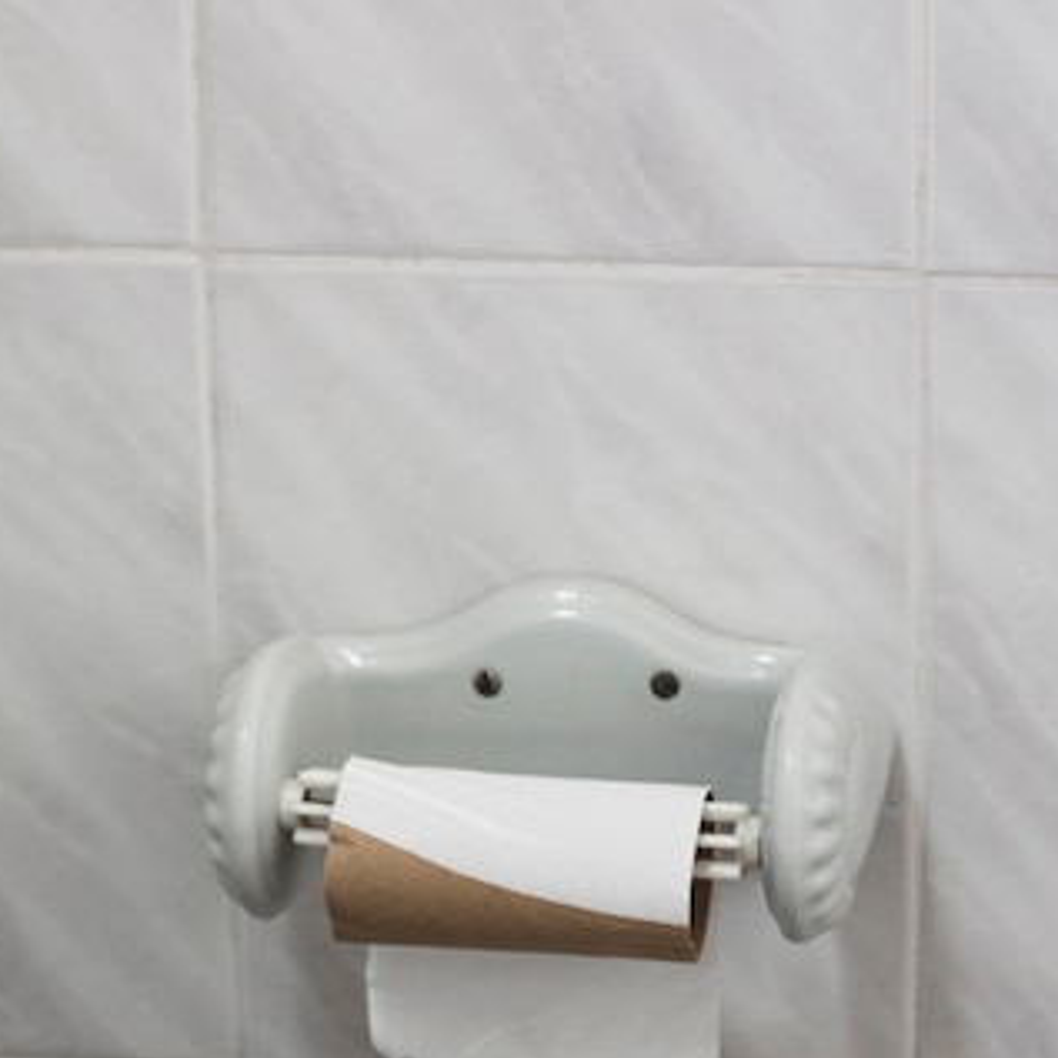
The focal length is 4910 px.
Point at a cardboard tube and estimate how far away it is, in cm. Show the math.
Pixel: (482, 909)
Edges: (325, 886), (702, 946)
Size in the image = sqrt((702 - 325)**2 + (946 - 886)**2) = 382 px
Actual size ~ 9.9 cm
Distance = focal length * actual size / size in the image = 4910 * 9.9 / 382 = 127.2 cm
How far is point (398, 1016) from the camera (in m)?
1.347
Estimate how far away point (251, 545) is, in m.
1.373
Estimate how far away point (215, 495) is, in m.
1.372
